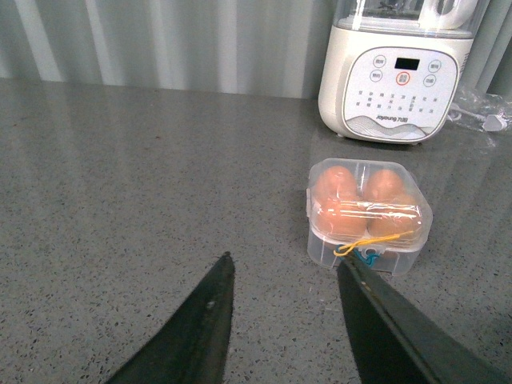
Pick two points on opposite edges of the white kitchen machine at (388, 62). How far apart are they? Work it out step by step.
Physical size ≈ 19.6 cm
Edges: (327, 51), (459, 76)
Apparent size = √((459 - 327)² + (76 - 51)²) = 134 px
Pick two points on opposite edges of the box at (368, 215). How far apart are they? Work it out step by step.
Physical size ≈ 10.3 cm
Edges: (307, 208), (431, 223)
Apparent size = √((431 - 307)² + (223 - 208)²) = 125 px
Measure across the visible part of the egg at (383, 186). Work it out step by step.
Physical size ≈ 3.6 cm
Edges: (364, 186), (404, 186)
Apparent size = 404 - 364 = 40 px
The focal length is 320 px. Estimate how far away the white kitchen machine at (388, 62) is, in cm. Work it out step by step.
Depth = focal length × physical size / apparent size = 320 × 19.6 / 134 = 46.8 cm
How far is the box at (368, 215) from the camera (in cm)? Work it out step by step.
Depth = focal length × physical size / apparent size = 320 × 10.3 / 125 = 26.4 cm
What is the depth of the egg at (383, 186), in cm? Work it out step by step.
Depth = focal length × physical size / apparent size = 320 × 3.6 / 40 = 28.8 cm
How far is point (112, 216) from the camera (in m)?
0.34
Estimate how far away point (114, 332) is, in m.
0.23
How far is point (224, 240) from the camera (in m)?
0.32
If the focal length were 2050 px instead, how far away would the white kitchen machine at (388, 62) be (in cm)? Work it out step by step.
Depth = focal length × physical size / apparent size = 2050 × 19.6 / 134 = 299.9 cm
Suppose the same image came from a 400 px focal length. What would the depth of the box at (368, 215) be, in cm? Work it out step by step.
Depth = focal length × physical size / apparent size = 400 × 10.3 / 125 = 33.0 cm
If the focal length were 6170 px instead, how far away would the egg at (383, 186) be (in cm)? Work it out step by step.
Depth = focal length × physical size / apparent size = 6170 × 3.6 / 40 = 555.3 cm
